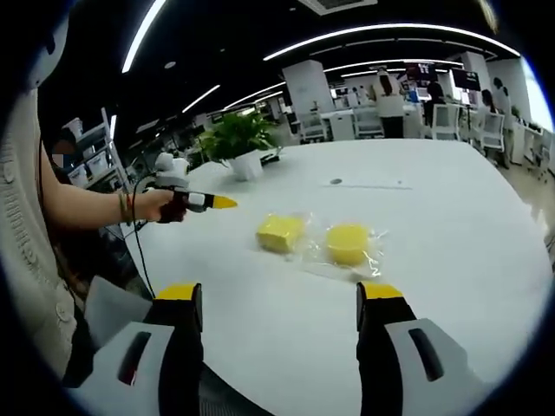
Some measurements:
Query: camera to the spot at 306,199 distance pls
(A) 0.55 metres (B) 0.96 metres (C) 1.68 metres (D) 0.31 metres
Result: A
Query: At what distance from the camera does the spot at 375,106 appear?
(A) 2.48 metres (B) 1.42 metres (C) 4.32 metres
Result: A
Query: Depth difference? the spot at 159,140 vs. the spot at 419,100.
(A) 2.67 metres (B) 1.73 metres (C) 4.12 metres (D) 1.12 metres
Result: A
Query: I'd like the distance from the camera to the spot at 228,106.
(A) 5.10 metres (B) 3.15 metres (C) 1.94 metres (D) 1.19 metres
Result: A
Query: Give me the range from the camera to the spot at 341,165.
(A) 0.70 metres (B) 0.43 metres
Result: A
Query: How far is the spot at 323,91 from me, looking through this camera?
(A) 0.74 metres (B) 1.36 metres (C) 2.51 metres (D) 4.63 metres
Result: D
